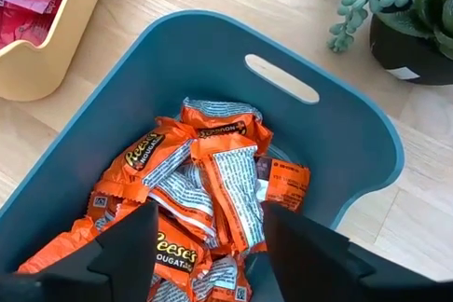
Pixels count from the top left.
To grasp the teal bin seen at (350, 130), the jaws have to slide right.
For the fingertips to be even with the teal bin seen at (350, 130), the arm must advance 2.3 inches.
